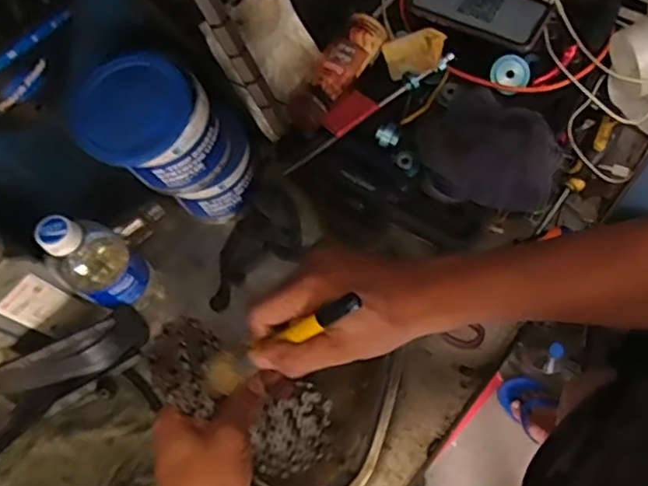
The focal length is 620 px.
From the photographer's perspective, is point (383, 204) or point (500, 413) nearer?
point (383, 204)

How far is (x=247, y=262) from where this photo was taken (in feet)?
2.242

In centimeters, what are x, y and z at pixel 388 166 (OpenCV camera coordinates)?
(6.9, -8.1, 64.3)

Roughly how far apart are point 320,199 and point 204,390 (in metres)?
0.244

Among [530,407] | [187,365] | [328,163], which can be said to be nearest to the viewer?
[187,365]

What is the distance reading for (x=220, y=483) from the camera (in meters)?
0.438

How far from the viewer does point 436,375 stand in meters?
0.605

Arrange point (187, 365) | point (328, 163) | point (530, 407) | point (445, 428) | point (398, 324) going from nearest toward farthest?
point (398, 324) < point (187, 365) < point (445, 428) < point (328, 163) < point (530, 407)

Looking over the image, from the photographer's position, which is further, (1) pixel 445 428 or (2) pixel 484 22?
(2) pixel 484 22

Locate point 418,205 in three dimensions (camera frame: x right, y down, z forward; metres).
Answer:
(0.096, -0.038, 0.614)

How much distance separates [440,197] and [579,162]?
16.8 cm

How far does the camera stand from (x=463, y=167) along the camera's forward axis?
0.573 meters

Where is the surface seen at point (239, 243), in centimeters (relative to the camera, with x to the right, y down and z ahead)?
(-8.7, 0.0, 67.0)

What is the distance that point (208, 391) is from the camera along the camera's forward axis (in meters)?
0.494

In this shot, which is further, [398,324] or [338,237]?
[338,237]

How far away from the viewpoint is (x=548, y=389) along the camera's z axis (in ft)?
4.390

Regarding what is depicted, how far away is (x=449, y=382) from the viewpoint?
1.961ft

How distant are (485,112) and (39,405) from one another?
52.1 centimetres

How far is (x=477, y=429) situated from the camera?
1.410m

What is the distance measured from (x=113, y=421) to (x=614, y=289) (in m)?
0.490

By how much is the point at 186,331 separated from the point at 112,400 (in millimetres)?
202

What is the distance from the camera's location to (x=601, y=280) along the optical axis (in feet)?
1.264

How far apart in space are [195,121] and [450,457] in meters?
1.094
